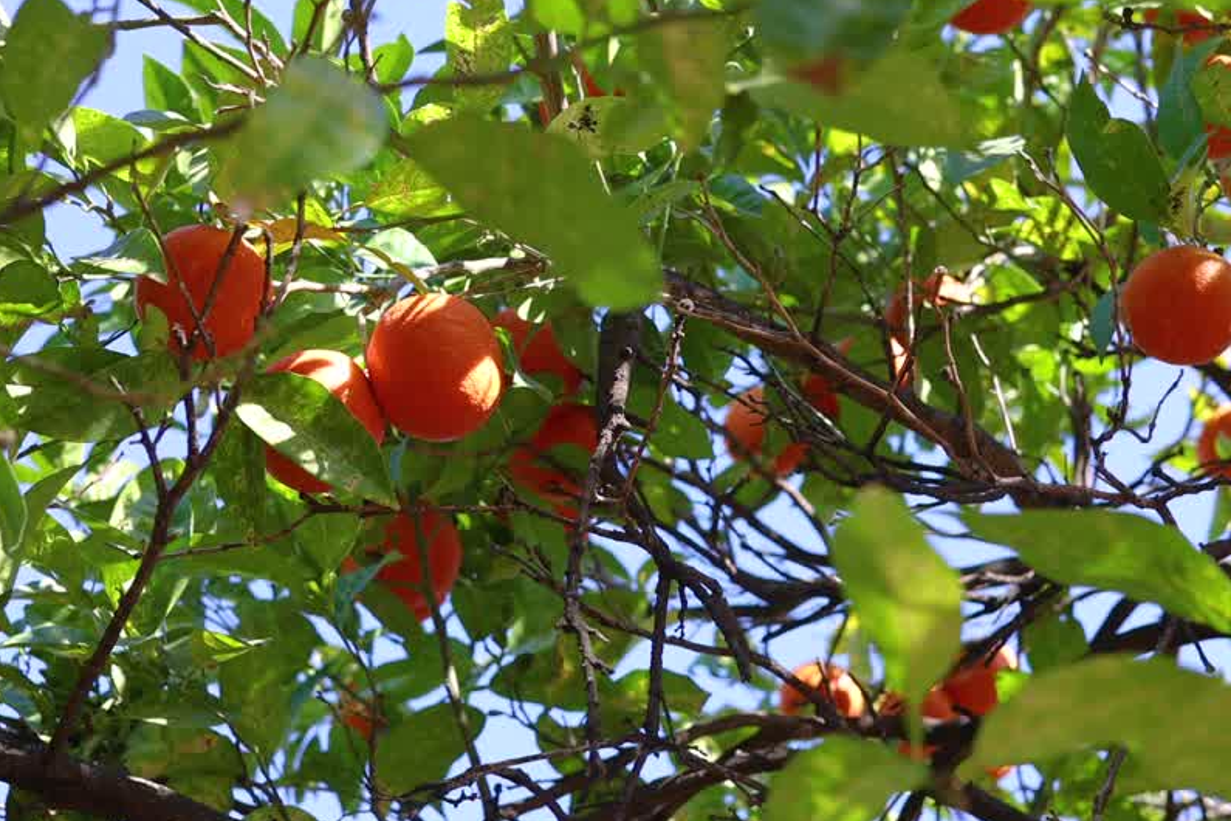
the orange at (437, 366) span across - 0.067 metres
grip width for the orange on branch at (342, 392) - 0.065 metres
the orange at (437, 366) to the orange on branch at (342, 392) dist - 0.049 metres
